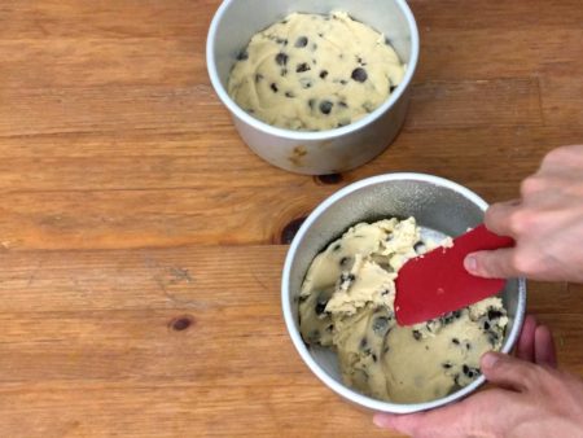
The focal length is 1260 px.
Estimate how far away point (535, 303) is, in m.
0.83
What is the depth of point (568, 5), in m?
0.91
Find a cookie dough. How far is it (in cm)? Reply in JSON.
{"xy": [375, 329], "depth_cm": 80.4}
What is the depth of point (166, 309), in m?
0.83
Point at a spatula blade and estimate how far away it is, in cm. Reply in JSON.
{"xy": [445, 279], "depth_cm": 76.5}
